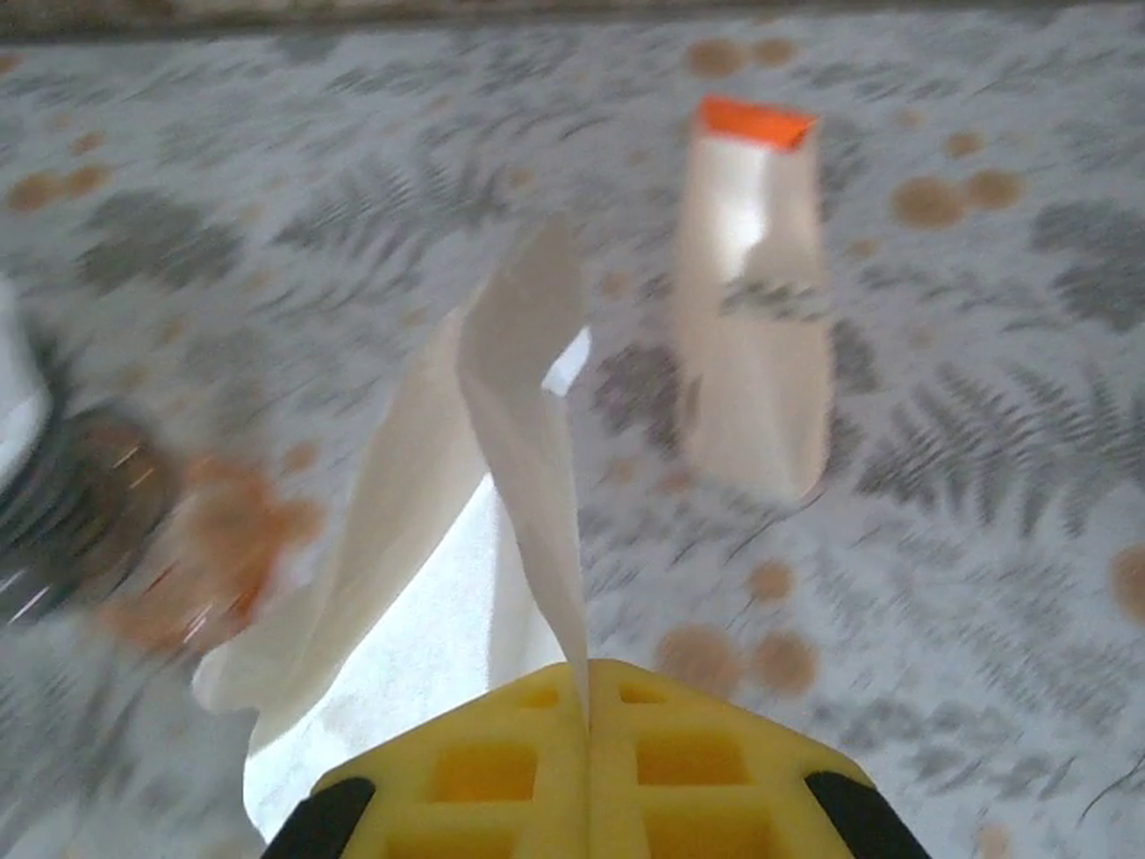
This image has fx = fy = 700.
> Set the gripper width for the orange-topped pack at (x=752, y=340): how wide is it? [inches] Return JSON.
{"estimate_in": 3.4}
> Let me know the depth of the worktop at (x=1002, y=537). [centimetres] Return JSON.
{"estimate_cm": 33.5}
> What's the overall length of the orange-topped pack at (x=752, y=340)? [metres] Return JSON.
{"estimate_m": 0.184}
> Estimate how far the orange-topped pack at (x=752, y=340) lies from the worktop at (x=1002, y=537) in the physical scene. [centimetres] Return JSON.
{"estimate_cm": 15.7}
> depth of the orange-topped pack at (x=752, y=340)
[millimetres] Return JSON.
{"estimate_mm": 384}
